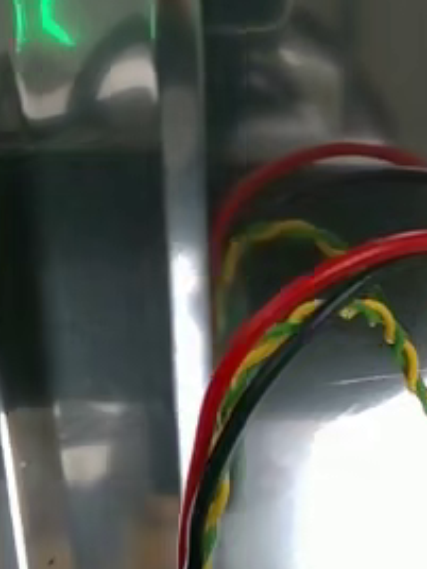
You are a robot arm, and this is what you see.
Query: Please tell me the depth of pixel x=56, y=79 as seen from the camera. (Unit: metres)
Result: approx. 0.094 m
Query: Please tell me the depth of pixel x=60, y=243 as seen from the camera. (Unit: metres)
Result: approx. 0.102 m
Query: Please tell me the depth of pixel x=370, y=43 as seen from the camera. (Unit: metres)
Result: approx. 0.092 m
